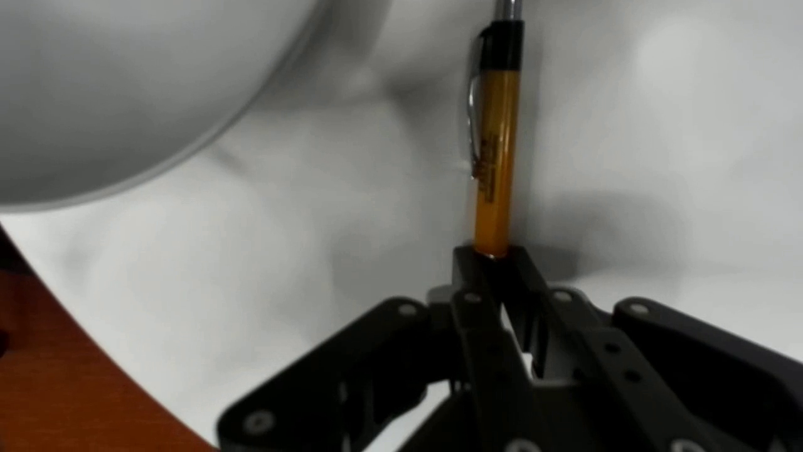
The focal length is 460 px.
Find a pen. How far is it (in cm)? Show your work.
Pixel: (498, 151)
Opposite edges: (469, 126), (516, 129)
Size in pixels = sqrt((516 - 469)^2 + (129 - 126)^2) = 47 px
Real size ≈ 1.6 cm
Distance = focal length * real size / size in pixels = 460 * 1.6 / 47 = 15.7 cm
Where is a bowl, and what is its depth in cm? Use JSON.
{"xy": [143, 93], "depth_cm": 13.0}
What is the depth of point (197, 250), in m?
0.176
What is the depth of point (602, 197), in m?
0.167
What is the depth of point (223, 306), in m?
0.185
